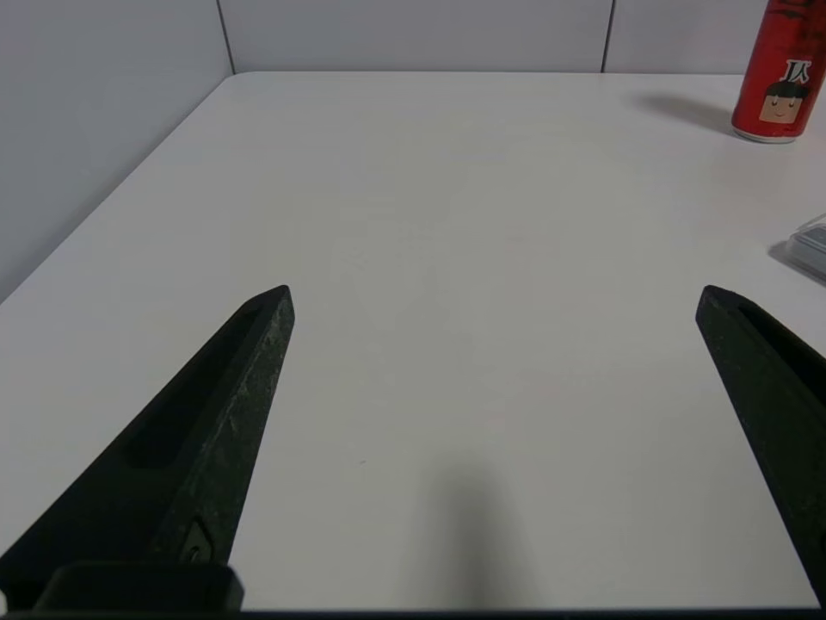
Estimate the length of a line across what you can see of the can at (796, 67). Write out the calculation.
Real size ≈ 5.5 cm
Opposite edges: (753, 50), (823, 78)
Apparent size = √((823 − 753)² + (78 − 50)²) = 75 px
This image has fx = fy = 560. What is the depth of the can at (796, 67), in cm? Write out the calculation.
Distance = focal length × real size / apparent size = 560 × 5.5 / 75 = 41.1 cm
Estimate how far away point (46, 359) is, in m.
0.258
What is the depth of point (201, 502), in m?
0.075
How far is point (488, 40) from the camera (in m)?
0.577
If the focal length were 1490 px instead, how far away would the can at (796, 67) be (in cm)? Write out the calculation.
Distance = focal length × real size / apparent size = 1490 × 5.5 / 75 = 109.3 cm
